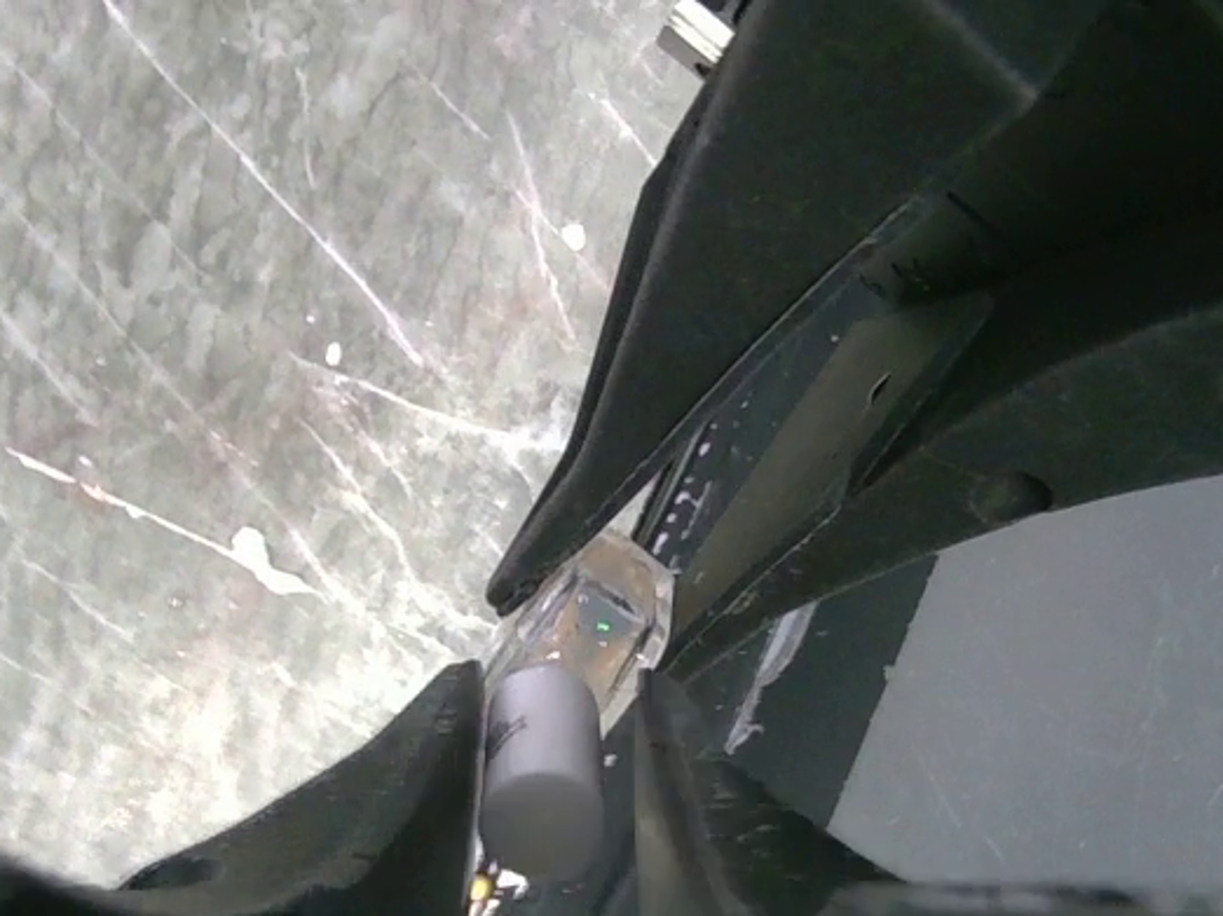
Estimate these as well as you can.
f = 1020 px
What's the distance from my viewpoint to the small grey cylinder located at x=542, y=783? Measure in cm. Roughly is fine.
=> 12
